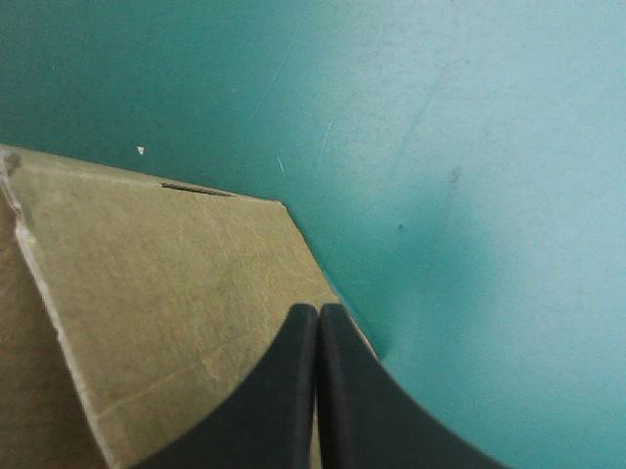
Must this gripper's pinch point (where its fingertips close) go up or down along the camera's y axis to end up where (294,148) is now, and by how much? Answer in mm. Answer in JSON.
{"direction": "up", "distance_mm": 68}

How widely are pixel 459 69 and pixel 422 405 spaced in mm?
175

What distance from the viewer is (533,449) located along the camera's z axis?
0.243 m

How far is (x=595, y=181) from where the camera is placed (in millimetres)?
231

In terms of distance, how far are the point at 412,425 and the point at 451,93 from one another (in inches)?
8.07

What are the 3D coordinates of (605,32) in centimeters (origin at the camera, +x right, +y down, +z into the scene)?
(13.7, -8.3, 22.6)

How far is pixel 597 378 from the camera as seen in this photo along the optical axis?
0.233 m

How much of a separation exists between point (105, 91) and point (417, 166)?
0.192 metres

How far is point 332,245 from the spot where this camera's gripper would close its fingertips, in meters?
0.143

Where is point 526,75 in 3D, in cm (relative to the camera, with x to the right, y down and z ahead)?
(10.4, -6.6, 23.6)

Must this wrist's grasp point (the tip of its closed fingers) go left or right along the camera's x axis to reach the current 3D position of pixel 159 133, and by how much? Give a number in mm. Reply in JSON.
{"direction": "left", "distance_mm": 92}

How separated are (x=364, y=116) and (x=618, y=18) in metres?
0.125

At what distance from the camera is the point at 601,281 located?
232mm

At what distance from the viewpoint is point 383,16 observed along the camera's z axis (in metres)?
0.252

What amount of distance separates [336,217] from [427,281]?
59 mm

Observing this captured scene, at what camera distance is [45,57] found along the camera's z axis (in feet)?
0.997

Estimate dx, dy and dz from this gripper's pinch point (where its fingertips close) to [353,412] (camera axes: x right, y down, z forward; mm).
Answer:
(5, -2, -49)

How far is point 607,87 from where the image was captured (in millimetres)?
227

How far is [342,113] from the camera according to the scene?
0.855ft

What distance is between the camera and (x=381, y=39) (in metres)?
0.253

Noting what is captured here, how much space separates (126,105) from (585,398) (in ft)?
0.962

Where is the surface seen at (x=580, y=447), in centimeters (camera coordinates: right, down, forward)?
(13.1, 11.5, 23.7)
